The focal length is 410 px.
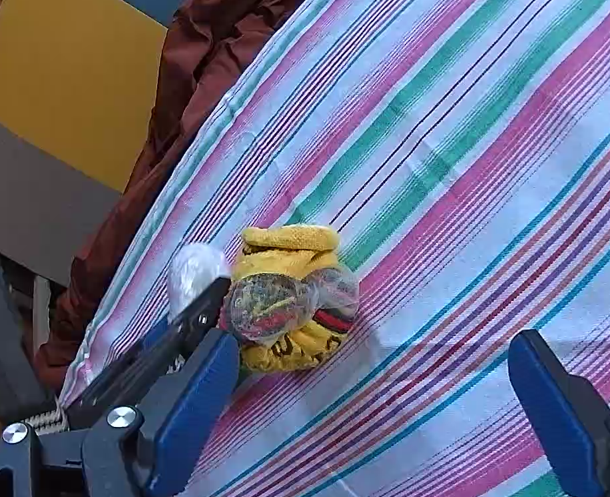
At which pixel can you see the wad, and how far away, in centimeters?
(194, 271), 22.6 centimeters

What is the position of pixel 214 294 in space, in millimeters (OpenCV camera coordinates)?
(-48, 25, 214)

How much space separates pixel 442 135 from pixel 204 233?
0.619 feet

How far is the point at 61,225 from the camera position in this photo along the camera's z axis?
914 mm

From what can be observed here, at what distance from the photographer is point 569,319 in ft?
0.40

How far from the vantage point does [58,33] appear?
0.64 m

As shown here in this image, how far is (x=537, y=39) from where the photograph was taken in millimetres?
148

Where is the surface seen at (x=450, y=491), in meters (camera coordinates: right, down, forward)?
(0.053, 0.099, 0.135)

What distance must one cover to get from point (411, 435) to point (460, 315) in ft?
0.18

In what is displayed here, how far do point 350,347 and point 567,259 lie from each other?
0.10m

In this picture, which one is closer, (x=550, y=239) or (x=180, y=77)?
(x=550, y=239)

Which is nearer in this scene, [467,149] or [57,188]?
[467,149]

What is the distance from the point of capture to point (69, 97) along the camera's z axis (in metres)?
0.73

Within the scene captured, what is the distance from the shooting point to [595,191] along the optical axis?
12.2 centimetres

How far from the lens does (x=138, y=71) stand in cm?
73.7

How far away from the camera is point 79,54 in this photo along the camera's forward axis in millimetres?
679

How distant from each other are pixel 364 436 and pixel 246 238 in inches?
4.16

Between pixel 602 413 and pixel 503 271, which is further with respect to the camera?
pixel 503 271
